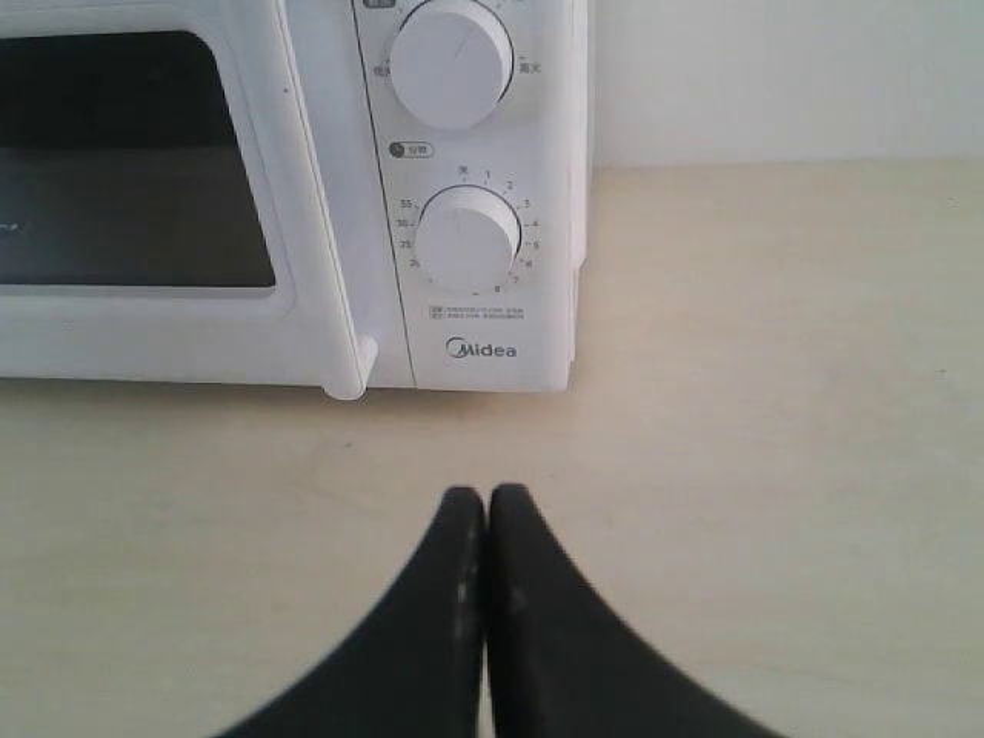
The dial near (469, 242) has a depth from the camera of 32.7 cm.
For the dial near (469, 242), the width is 4.4 cm.
